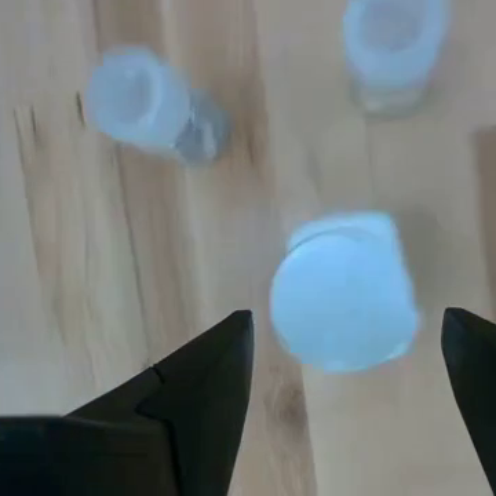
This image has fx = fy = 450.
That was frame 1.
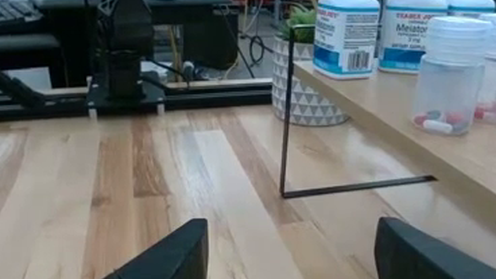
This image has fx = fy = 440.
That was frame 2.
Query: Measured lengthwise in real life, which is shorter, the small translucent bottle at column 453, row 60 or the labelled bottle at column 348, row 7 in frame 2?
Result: the small translucent bottle
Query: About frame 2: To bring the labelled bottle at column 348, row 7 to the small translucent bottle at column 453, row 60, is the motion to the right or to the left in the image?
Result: right
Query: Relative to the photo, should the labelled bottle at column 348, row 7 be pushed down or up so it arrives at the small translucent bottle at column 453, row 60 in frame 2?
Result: down
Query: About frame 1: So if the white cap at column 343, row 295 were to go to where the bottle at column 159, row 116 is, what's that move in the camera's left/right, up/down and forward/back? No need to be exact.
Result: 61 mm left, then 59 mm up, then 33 mm forward
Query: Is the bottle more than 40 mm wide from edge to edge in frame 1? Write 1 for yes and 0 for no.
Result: 0
